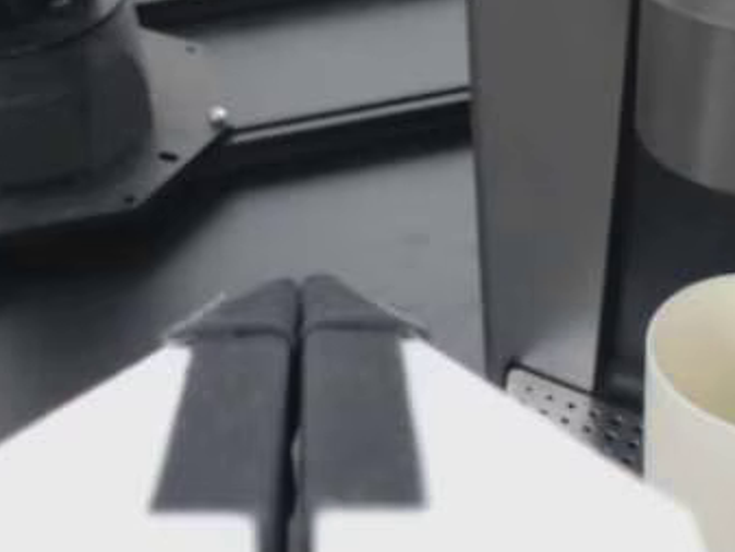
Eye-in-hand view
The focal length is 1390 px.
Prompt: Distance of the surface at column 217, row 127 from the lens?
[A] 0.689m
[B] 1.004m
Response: [A]

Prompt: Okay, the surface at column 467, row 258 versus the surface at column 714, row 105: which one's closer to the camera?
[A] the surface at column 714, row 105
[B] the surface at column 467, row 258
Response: [A]

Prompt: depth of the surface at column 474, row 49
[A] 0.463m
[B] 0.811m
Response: [A]

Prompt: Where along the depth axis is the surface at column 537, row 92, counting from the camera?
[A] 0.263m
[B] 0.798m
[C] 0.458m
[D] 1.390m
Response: [C]

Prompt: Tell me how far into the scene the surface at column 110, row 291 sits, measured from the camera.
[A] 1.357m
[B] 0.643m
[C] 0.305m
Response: [B]

